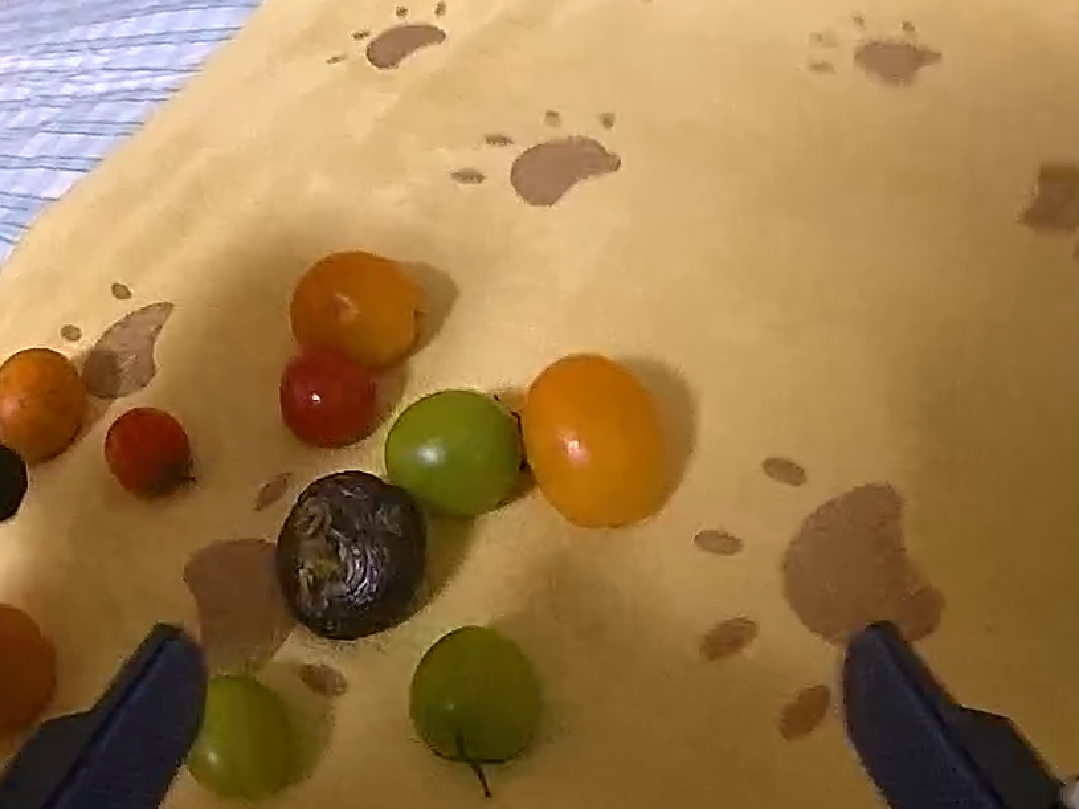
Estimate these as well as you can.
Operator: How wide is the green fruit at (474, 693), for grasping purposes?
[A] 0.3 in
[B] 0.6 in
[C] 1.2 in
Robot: [C] 1.2 in
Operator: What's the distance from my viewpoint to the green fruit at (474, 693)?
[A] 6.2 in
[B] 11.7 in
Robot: [A] 6.2 in
